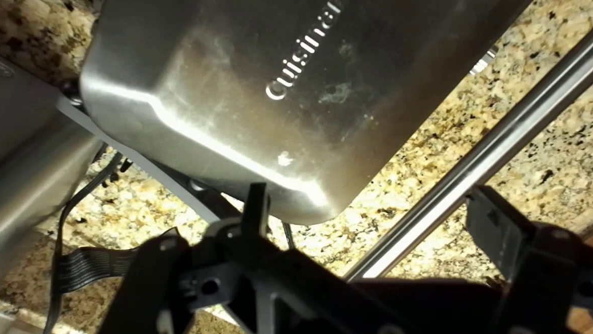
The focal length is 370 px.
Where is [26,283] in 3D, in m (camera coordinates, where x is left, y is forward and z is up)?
(0.318, 0.441, -0.137)

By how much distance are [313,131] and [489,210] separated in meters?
0.130

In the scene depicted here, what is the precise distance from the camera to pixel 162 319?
3.24 inches

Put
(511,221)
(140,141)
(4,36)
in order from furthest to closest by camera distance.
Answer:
(4,36), (140,141), (511,221)

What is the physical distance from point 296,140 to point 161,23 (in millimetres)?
107

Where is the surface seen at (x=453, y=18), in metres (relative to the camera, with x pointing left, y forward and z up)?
(-0.091, 0.214, 0.086)

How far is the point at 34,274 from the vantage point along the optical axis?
17.79 inches

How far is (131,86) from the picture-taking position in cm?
23.5

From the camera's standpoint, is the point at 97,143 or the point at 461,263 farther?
the point at 461,263

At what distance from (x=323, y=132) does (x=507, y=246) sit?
0.460ft

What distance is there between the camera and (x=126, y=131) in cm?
25.1

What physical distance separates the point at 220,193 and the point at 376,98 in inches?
4.89

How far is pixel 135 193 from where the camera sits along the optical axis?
0.462 meters

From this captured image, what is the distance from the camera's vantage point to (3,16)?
0.355 meters

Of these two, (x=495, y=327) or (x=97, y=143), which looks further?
(x=97, y=143)

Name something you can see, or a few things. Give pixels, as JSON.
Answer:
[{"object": "black cord", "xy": [61, 275]}]

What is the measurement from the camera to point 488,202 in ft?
0.463

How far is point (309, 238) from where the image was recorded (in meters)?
0.503
